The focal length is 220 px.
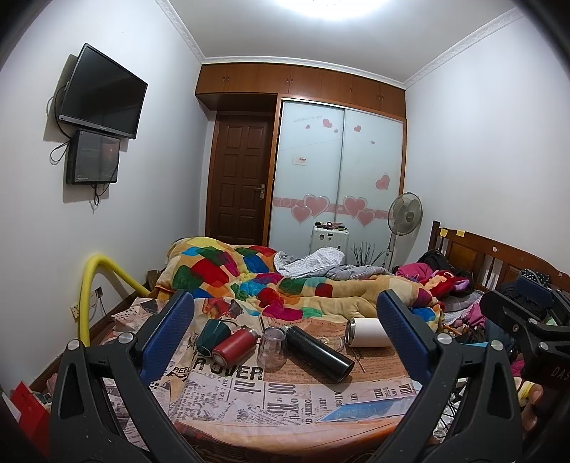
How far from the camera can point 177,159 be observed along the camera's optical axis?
2.065 metres

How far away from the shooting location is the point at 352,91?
2106mm

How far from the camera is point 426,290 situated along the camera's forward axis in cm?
87.5

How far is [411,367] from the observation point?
67 mm

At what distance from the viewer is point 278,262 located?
1.294m

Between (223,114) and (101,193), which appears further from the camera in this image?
(223,114)

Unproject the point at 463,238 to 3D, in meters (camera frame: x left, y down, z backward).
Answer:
(-1.295, 0.067, -1.201)

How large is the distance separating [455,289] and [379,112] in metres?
2.106

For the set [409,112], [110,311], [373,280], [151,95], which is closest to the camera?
[373,280]

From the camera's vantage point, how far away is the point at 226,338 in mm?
473

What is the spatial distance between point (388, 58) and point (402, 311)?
2616 mm

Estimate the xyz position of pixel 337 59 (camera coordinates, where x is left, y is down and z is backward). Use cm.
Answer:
(-58.5, -192.4, -187.0)

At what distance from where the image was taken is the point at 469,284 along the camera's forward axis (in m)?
0.962

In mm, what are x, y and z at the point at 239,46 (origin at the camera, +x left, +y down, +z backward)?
(503, -1999, -1720)

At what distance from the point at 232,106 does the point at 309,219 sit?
1841 millimetres

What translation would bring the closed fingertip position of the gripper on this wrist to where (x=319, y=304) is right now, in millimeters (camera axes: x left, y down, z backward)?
(-147, 289, -773)

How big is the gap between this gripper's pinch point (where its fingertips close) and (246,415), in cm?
37.5

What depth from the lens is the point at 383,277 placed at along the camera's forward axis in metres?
0.921

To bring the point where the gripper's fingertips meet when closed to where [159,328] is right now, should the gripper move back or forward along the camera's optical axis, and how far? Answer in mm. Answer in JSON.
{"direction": "back", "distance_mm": 55}

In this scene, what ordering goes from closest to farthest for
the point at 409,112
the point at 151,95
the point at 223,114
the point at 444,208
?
the point at 151,95, the point at 444,208, the point at 409,112, the point at 223,114

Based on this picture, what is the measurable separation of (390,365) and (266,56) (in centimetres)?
286.2

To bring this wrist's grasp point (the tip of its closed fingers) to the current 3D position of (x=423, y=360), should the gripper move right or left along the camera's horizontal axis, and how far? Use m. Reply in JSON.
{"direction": "right", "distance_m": 0.053}

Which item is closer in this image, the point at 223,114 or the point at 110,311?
the point at 110,311

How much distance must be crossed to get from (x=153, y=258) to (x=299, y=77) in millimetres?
2476

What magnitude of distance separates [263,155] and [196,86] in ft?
4.295

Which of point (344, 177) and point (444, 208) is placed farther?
point (344, 177)

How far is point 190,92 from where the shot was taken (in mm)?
1964
